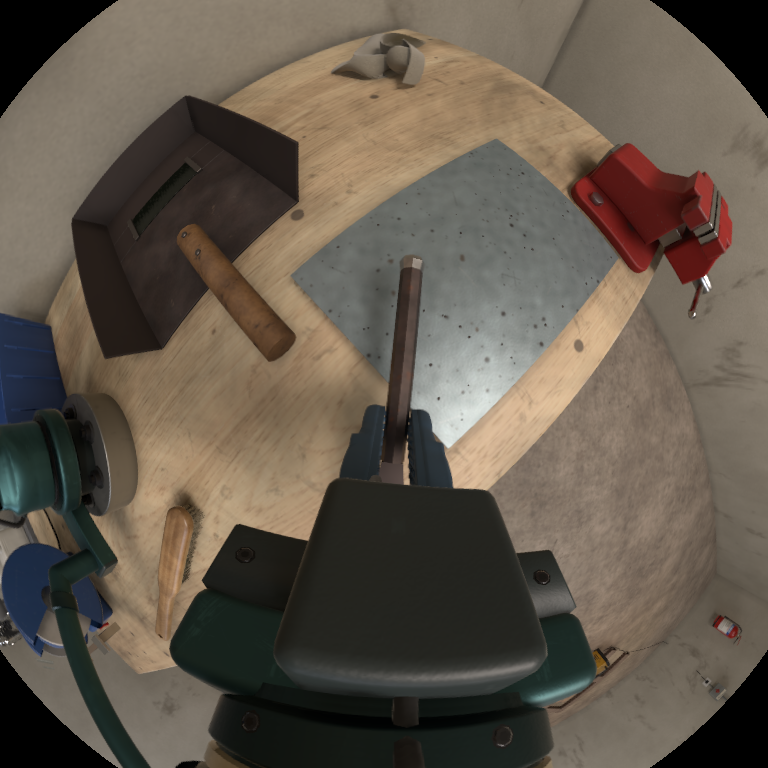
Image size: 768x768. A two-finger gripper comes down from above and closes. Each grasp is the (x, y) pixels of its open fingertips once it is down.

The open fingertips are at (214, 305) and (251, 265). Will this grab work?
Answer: Yes

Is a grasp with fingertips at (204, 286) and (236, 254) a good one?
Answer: Yes

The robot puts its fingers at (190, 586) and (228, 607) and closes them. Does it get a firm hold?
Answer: No

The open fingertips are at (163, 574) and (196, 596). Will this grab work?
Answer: Yes

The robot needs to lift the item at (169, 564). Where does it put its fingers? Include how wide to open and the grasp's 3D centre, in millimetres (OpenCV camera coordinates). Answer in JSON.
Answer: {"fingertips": [[156, 559], [203, 596]], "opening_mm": 74, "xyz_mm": [-240, 227, 212]}

